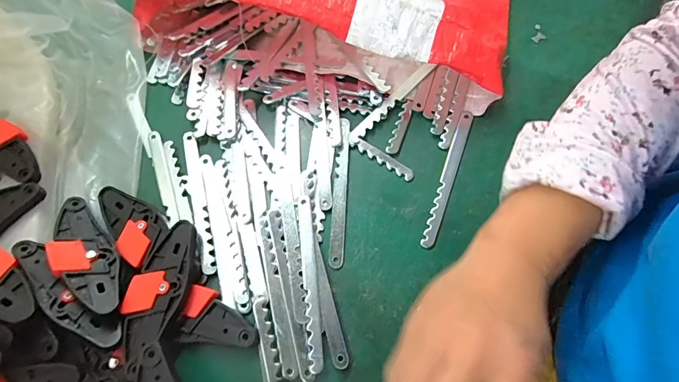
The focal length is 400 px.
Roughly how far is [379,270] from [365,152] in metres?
0.117

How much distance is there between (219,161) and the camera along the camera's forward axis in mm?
395

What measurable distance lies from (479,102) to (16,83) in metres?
0.478

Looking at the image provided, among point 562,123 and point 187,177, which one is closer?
point 562,123

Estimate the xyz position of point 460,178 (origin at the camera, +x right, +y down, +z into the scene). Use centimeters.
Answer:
(11.7, -1.2, 38.6)

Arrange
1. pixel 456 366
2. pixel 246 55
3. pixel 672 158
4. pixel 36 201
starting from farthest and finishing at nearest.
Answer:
1. pixel 246 55
2. pixel 36 201
3. pixel 672 158
4. pixel 456 366

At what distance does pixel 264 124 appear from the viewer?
0.415 meters

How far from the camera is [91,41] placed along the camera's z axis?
1.384ft

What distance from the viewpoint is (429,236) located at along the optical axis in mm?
363

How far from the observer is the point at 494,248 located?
10.42 inches

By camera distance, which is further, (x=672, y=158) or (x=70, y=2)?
(x=70, y=2)

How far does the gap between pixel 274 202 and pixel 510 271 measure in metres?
0.214

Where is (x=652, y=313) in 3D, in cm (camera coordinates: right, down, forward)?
(17.7, 6.9, 22.5)

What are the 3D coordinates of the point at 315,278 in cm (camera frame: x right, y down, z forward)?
(-2.1, 7.6, 34.3)

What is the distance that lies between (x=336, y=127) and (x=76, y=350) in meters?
0.292

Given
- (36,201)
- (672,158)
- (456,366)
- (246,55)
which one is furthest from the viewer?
(246,55)

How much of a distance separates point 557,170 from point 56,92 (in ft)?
1.538

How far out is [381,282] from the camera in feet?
1.151

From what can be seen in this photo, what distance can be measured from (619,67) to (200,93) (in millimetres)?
370

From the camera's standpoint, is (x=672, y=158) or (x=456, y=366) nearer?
(x=456, y=366)

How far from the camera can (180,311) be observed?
334 mm

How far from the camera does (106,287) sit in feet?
1.065

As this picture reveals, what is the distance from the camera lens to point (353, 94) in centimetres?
42.2
